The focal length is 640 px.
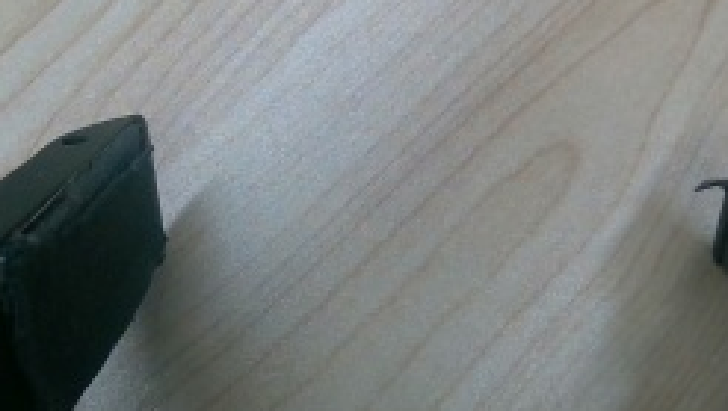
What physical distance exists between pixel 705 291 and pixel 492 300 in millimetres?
33

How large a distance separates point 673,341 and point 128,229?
0.078m

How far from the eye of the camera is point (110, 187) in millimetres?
78

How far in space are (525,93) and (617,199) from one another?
0.023 m

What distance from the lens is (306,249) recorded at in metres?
0.101

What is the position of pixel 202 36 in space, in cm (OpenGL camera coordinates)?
(-2.9, 3.0, -11.4)

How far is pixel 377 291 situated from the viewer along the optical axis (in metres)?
0.098

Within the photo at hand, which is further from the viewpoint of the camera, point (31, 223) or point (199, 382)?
point (199, 382)

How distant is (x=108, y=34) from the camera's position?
11.5cm

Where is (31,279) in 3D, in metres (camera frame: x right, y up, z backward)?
(-0.031, -0.007, -0.062)

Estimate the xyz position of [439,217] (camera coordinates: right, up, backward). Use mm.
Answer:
(12, -2, -102)

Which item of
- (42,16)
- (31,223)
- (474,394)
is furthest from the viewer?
(42,16)

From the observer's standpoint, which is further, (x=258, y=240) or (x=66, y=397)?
(x=258, y=240)

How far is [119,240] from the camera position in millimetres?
80

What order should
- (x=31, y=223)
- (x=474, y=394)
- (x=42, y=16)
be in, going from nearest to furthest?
1. (x=31, y=223)
2. (x=474, y=394)
3. (x=42, y=16)

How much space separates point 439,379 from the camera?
3.69 inches

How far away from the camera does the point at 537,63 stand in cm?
11.0

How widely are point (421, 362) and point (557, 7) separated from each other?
67 mm

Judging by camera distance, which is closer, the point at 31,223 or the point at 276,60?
the point at 31,223

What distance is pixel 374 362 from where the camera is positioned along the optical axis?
0.095 m

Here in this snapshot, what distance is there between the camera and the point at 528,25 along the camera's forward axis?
0.370ft

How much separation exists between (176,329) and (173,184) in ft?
0.076

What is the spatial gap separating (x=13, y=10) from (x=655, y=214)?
0.118 metres
